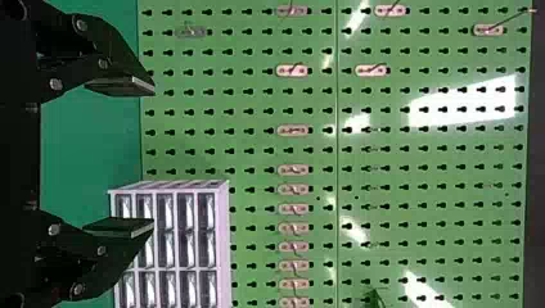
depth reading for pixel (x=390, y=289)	726 mm
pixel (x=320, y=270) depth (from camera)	721 mm
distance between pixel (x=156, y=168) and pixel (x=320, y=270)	498 mm
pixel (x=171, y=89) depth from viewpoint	693 mm
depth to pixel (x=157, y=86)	692 mm
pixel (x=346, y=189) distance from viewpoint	740 mm
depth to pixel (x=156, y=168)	701 mm
